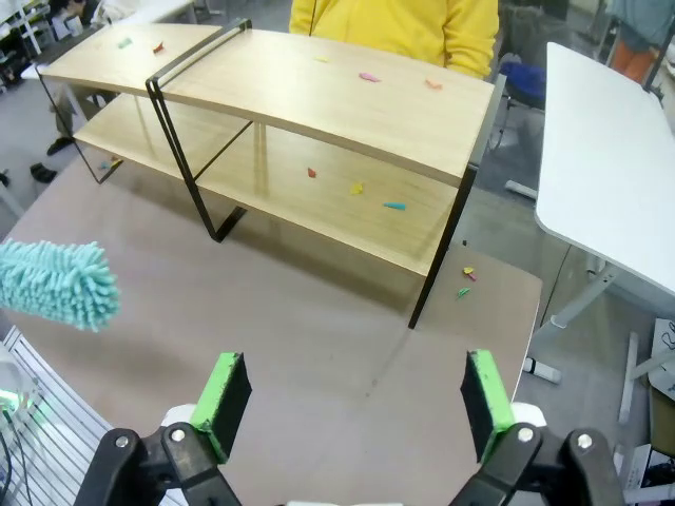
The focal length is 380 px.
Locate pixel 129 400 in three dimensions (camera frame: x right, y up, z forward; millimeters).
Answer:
(-351, -229, 534)

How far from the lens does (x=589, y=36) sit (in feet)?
7.474

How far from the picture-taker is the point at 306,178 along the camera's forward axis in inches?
23.94

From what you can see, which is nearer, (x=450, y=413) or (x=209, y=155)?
(x=450, y=413)

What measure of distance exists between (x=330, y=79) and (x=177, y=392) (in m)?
0.513

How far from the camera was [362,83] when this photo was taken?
0.440m

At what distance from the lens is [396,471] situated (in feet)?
1.582

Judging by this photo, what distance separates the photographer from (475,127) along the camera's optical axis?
0.392m

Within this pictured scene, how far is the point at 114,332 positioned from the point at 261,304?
28.4 centimetres

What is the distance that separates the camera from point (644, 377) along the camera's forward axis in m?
1.192

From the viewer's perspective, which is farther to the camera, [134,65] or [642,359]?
[642,359]

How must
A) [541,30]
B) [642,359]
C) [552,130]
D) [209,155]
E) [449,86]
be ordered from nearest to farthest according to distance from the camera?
[449,86], [209,155], [552,130], [642,359], [541,30]

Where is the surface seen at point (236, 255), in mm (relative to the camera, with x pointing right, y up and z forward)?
(-200, 10, 704)

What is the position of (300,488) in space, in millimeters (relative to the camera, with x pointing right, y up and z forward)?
(-60, -319, 469)

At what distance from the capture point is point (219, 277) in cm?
67.5

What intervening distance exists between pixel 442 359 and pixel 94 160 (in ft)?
3.325

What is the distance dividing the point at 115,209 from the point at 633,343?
1.883 m

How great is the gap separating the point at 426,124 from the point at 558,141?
633 mm

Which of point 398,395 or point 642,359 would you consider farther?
point 642,359

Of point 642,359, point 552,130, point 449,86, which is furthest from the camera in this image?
point 642,359

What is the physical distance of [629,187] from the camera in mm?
735

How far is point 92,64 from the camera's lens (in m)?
0.542

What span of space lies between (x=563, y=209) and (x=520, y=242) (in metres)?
0.907
